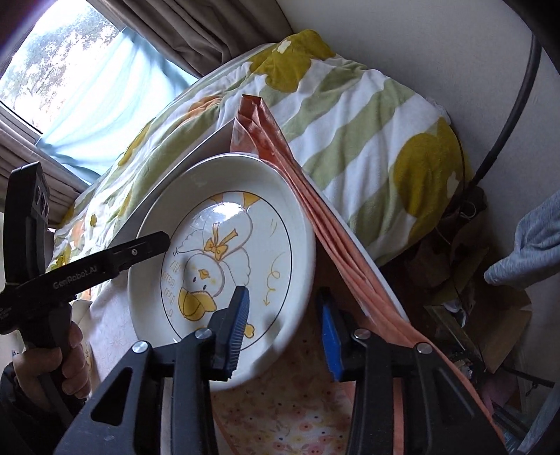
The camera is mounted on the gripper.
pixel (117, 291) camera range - 23.2 centimeters
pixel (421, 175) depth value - 29.4 centimeters
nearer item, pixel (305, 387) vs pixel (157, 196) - pixel (305, 387)
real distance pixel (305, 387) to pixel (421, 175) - 34.7 centimeters
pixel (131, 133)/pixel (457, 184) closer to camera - pixel (457, 184)
